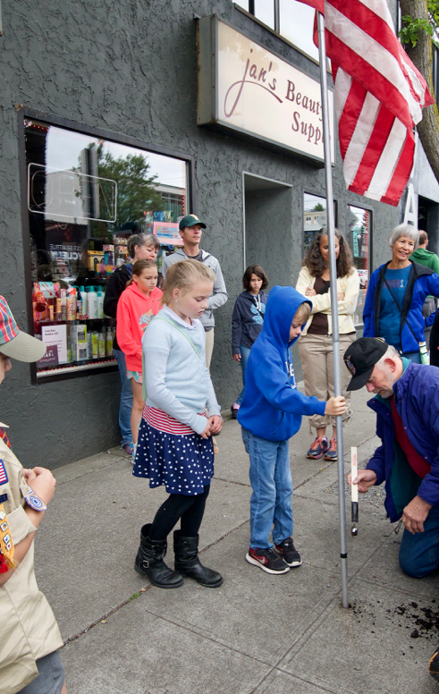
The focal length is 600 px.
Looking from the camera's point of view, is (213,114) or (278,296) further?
(213,114)

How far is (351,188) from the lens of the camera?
320cm

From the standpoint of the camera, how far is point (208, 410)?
3212mm

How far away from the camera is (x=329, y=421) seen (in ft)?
17.4

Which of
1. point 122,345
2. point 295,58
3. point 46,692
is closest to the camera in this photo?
point 46,692

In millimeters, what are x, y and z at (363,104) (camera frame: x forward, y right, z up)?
(3163, 770, 1298)

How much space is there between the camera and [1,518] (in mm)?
1384

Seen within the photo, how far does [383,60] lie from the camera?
2.98 m

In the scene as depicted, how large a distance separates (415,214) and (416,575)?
11.0 metres

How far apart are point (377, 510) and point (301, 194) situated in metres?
5.36

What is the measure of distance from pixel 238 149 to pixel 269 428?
4.62 m

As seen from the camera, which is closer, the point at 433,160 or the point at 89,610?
the point at 89,610

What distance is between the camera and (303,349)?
5.30m

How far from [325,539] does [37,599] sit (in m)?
2.44

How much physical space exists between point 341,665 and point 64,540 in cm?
187

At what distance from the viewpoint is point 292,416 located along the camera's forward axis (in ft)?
10.6

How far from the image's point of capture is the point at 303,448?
18.3 ft

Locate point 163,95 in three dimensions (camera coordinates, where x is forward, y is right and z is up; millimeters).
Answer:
(5740, -543, 2441)

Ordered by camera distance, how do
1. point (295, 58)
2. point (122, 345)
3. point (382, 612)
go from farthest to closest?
point (295, 58) → point (122, 345) → point (382, 612)

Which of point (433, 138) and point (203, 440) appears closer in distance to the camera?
point (203, 440)

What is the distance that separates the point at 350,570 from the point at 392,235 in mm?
2503

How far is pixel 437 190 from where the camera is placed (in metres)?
14.2

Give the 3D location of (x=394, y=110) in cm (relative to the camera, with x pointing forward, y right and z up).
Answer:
(307, 91, 123)
